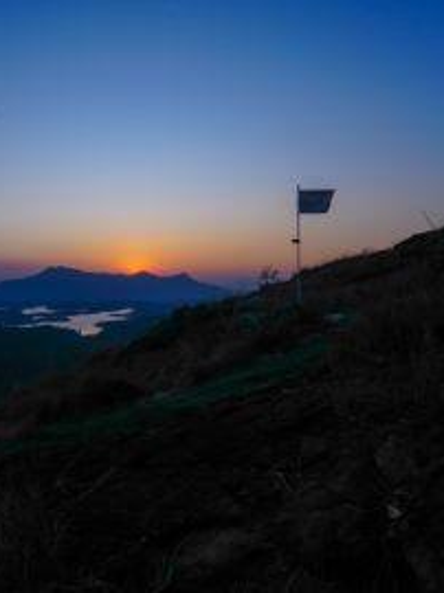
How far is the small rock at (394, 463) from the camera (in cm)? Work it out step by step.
Endpoints: (394, 434), (394, 486)
Real size ~ 25.2 cm
Apparent size = 486 - 434 = 52 px
Focal length ~ 660 px
Depth = focal length * real size / apparent size = 660 * 25.2 / 52 = 319.8 cm
